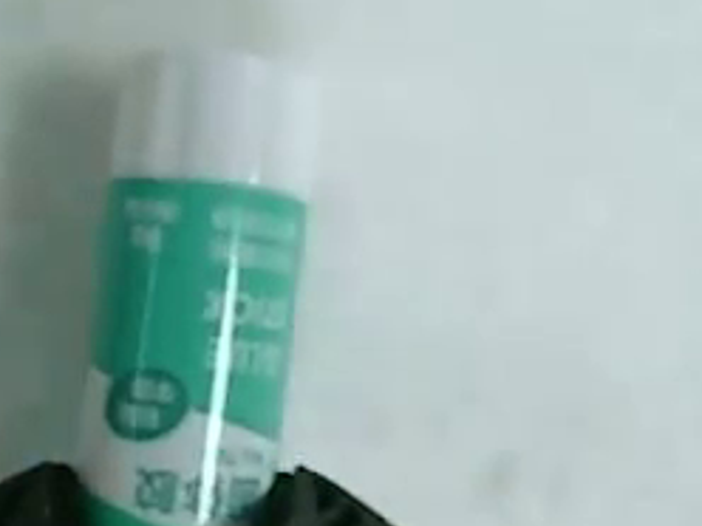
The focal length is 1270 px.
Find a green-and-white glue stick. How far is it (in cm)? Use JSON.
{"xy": [202, 236], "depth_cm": 13.7}
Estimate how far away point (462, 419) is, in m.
0.17
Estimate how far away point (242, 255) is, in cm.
13.7
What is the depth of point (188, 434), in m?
0.14
